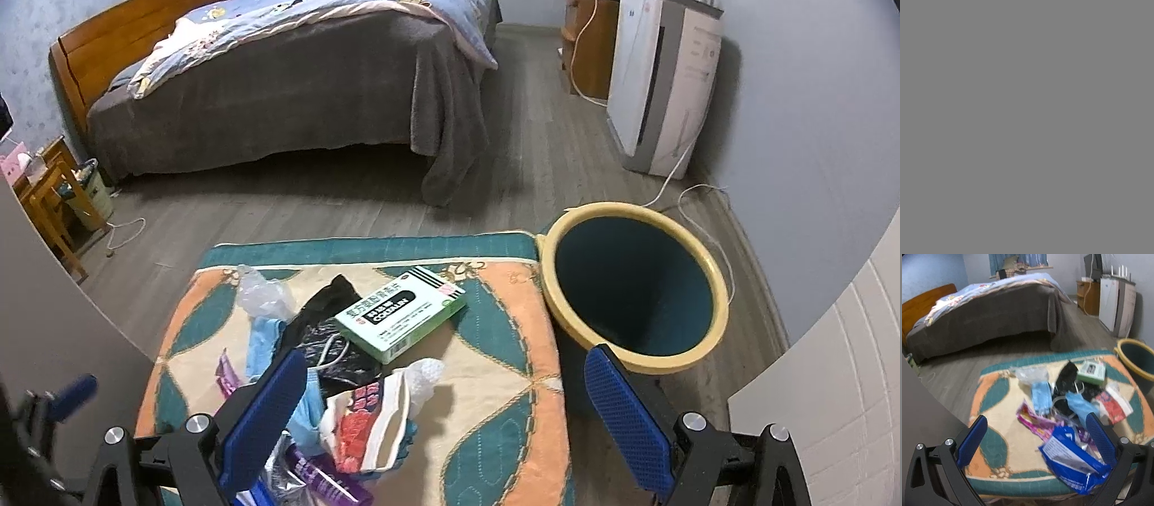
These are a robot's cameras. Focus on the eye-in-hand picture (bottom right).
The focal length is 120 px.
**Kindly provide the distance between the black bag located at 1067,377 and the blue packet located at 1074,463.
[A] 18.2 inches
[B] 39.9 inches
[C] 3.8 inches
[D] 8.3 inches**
[D]

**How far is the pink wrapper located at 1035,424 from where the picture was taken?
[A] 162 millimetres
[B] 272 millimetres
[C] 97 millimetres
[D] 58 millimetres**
[B]

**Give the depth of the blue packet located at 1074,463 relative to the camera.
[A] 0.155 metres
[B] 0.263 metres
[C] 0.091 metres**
[A]

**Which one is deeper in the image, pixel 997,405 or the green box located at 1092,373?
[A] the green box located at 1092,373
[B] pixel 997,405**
[B]

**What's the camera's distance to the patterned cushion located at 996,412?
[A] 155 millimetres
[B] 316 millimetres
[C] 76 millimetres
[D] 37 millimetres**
[B]

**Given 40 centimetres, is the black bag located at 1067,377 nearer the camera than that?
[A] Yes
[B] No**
[A]

